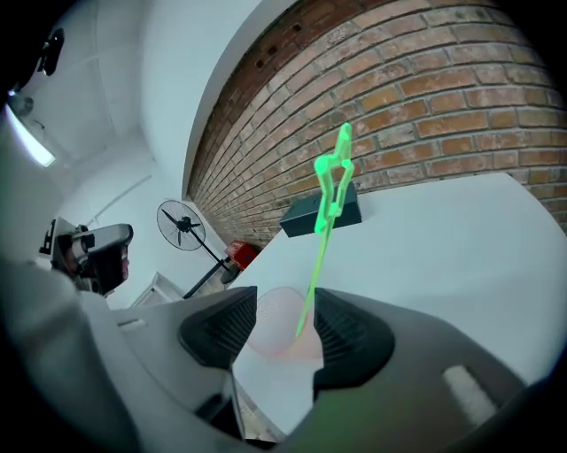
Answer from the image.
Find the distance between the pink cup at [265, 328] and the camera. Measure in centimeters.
12.7 cm
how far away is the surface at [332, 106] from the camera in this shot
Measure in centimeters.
31.9 cm
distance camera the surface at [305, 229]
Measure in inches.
16.1 in
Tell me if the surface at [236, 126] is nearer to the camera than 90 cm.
Yes
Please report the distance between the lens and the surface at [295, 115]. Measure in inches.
15.7 in
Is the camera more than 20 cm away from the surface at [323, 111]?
Yes
